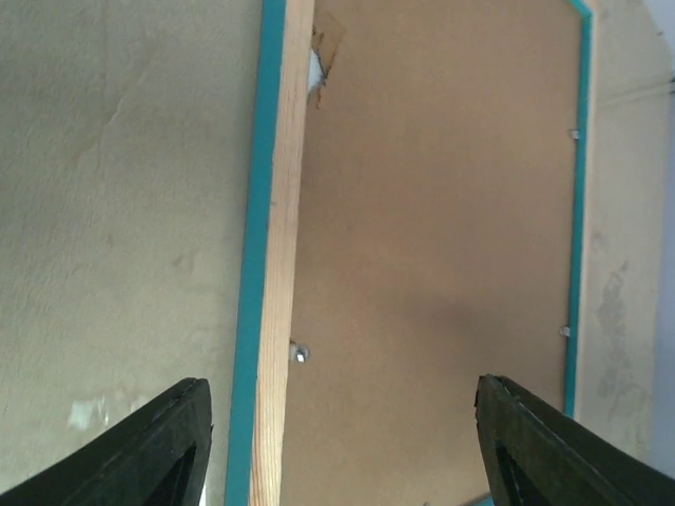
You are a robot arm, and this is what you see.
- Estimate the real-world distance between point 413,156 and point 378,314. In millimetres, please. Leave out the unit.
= 96
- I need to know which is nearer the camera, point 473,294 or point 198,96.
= point 198,96
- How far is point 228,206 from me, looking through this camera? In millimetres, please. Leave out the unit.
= 173
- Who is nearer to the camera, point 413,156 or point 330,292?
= point 330,292
